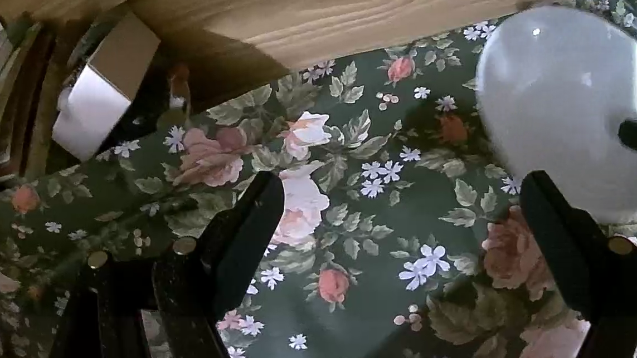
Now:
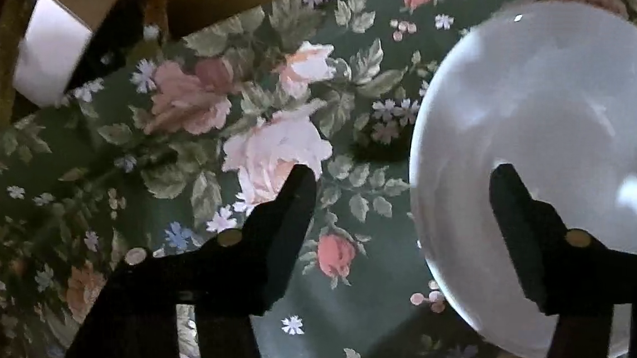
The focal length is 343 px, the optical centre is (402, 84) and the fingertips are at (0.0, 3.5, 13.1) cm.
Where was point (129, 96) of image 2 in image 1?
[162, 155]
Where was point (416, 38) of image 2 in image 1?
[398, 108]
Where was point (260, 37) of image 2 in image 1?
[268, 109]
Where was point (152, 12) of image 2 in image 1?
[176, 83]
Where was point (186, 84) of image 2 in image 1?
[209, 147]
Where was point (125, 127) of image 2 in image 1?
[157, 180]
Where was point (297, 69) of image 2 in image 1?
[299, 135]
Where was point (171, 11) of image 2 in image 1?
[193, 84]
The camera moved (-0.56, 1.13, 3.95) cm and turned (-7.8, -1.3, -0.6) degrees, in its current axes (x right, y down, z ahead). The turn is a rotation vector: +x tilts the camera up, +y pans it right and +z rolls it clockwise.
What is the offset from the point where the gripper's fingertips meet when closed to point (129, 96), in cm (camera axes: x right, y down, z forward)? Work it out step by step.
Same point in image 1: (162, 155)
Lens distortion: too large to triangulate
Depth: about 11.7 cm
Right of the camera: about -12.2 cm
Down from the camera: about 0.5 cm
Offset = (right, down, depth) - fingertips = (-12.2, 0.5, 11.7) - (0.0, 3.5, 13.1) = (-12.2, -3.0, -1.4) cm
Between the fingers? no
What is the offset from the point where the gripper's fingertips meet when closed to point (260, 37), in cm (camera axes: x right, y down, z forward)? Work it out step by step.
Same point in image 1: (268, 109)
Lens distortion: too large to triangulate
Depth: about 16.4 cm
Right of the camera: about -7.3 cm
Down from the camera: about -2.4 cm
Offset = (right, down, depth) - fingertips = (-7.3, -2.4, 16.4) - (0.0, 3.5, 13.1) = (-7.3, -5.9, 3.3) cm
Between the fingers? no
